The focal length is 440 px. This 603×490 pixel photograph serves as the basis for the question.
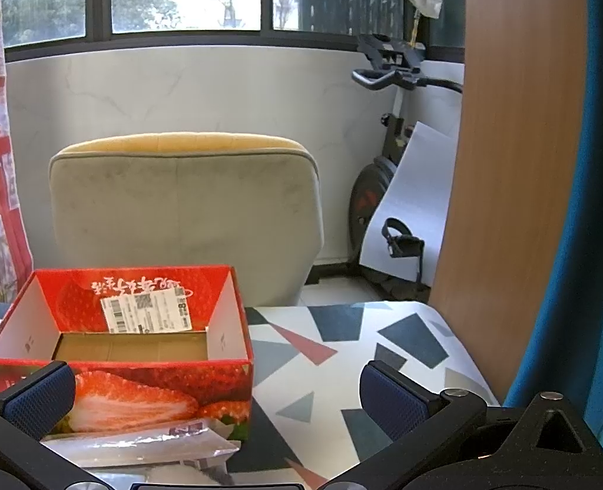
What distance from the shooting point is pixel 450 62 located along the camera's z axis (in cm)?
162.2

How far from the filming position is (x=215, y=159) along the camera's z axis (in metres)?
0.585

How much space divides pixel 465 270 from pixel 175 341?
51.1cm

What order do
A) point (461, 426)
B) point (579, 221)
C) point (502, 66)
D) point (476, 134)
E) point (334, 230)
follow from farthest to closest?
point (334, 230)
point (476, 134)
point (502, 66)
point (579, 221)
point (461, 426)

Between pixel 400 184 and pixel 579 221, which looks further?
pixel 400 184

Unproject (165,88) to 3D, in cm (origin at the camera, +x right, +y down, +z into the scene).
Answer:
(-54.1, -65.2, 166.5)

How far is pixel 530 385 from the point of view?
1.786ft

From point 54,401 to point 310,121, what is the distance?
6.189ft

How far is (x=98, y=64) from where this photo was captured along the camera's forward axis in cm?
154.3

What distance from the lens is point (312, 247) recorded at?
79.0 cm

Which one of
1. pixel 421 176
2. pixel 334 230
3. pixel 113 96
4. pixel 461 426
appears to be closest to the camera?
pixel 461 426

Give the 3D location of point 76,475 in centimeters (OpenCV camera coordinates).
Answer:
(-3.3, 3.6, 5.4)

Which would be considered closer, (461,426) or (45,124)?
(461,426)

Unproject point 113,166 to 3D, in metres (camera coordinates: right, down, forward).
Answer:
(-0.258, -0.112, 0.565)

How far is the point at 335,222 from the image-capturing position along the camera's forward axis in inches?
82.58

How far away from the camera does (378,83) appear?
1252 millimetres

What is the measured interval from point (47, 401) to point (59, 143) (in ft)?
6.050

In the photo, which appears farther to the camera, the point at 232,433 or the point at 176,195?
the point at 176,195

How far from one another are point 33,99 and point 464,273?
1711 millimetres

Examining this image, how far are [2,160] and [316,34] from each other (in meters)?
1.476

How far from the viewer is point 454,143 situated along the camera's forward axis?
1.429 m

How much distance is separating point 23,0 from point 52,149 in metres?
0.739

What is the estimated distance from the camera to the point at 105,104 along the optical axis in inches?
63.41
